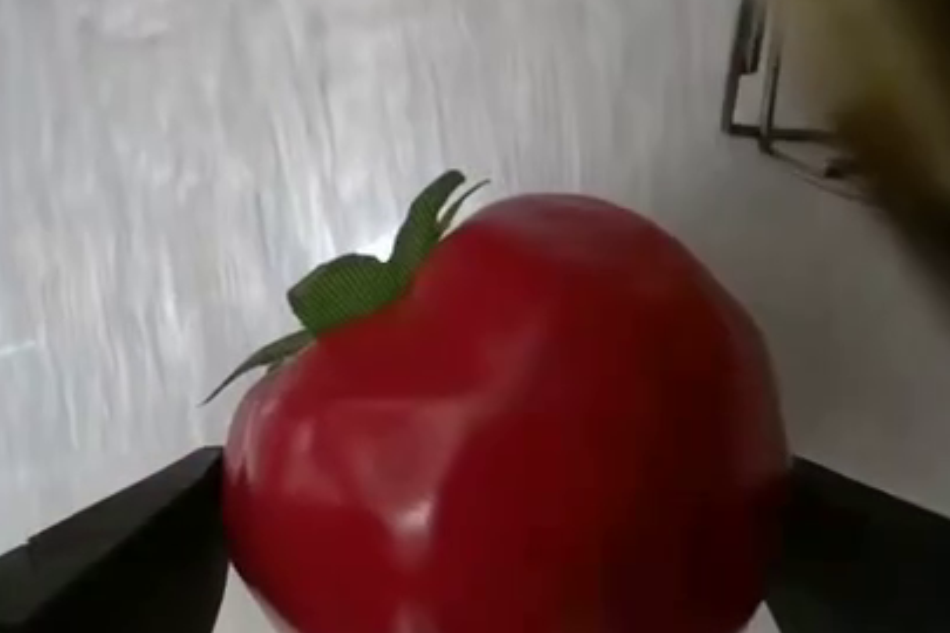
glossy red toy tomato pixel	(x=510, y=470)
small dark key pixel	Small dark key not visible
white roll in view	NO
